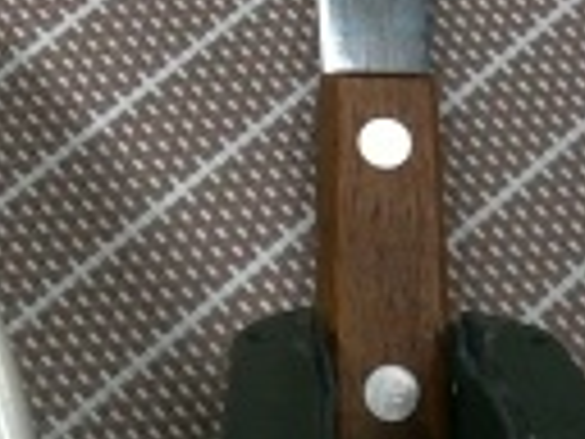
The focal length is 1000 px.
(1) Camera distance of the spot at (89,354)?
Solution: ~112 mm
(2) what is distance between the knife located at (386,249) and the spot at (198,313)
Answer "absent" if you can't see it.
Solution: ~28 mm
